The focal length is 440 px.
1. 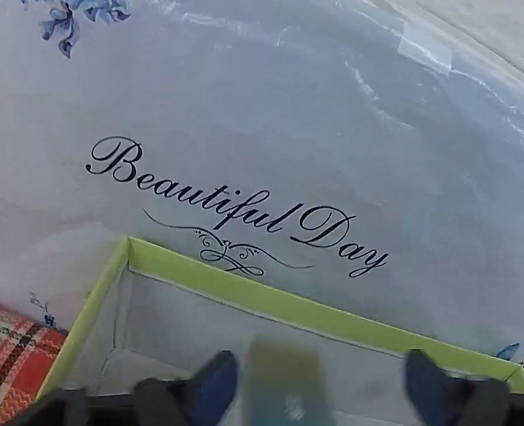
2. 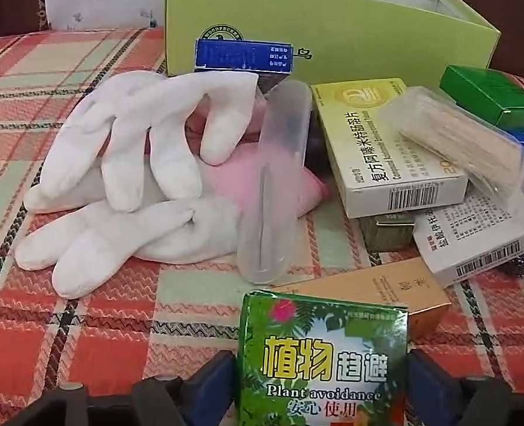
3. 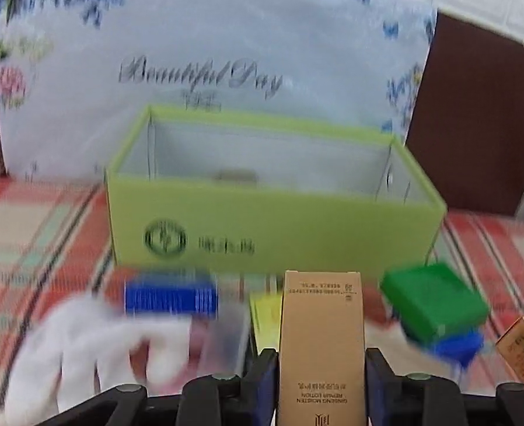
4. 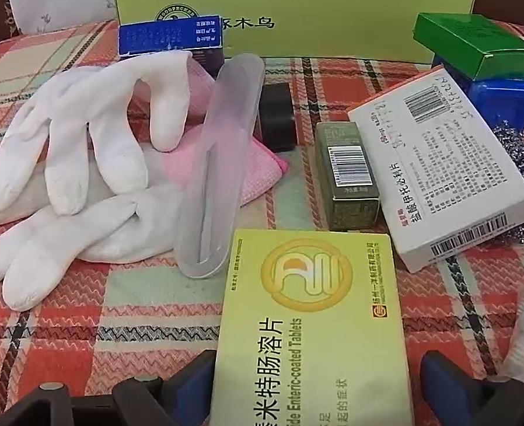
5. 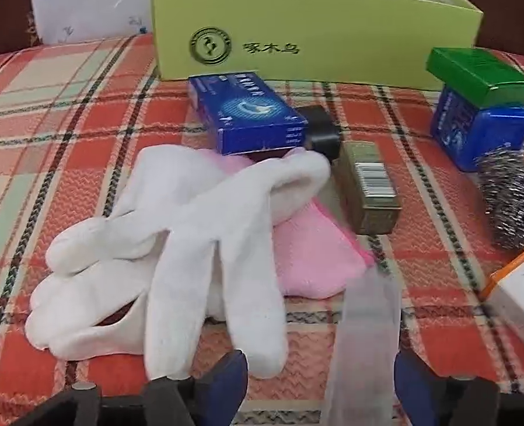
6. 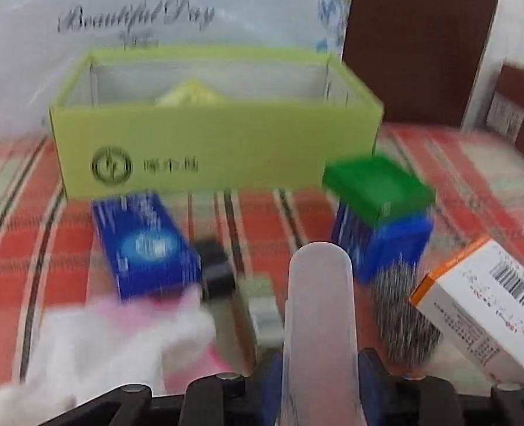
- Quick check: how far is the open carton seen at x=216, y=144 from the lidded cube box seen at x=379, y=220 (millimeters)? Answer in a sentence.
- Measured point to point, the open carton seen at x=216, y=144 and the lidded cube box seen at x=379, y=220 are 152 millimeters apart.
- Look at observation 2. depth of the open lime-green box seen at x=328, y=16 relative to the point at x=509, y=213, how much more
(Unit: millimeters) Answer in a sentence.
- How much farther the open lime-green box seen at x=328, y=16 is than the point at x=509, y=213 from the camera: 128 millimeters.
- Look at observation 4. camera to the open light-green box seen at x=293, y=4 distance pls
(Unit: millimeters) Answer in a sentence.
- The open light-green box seen at x=293, y=4 has a depth from the camera of 301 millimeters.
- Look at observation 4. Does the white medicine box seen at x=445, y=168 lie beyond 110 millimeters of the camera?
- Yes.
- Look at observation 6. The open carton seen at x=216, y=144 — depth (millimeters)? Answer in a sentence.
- The distance from the camera to the open carton seen at x=216, y=144 is 356 millimeters.
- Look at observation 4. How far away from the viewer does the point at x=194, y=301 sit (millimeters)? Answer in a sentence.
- From the lens, the point at x=194, y=301 is about 184 millimeters away.
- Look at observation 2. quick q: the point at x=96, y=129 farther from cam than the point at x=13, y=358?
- Yes.
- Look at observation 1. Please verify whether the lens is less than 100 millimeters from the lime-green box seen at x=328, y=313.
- No.
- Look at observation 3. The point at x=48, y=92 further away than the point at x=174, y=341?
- Yes.
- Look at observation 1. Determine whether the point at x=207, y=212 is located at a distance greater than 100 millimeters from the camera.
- Yes.
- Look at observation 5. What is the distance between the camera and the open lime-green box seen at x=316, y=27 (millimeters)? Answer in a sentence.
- Along the camera's viewing axis, the open lime-green box seen at x=316, y=27 is 335 millimeters out.
